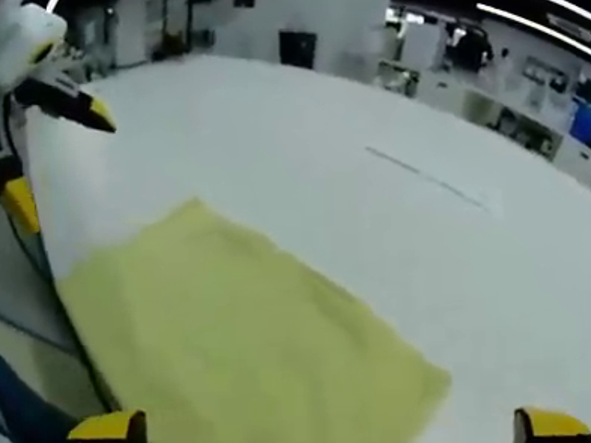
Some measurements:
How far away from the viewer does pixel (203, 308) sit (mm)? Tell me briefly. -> Its depth is about 274 millimetres.
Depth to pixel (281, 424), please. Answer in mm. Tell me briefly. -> 190 millimetres or so.
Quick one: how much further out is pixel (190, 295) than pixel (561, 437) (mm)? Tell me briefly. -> Pixel (190, 295) is farther by 233 millimetres.
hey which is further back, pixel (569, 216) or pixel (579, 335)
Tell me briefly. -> Pixel (569, 216) is the more distant one.
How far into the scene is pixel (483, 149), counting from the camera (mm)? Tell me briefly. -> Looks like 753 millimetres.
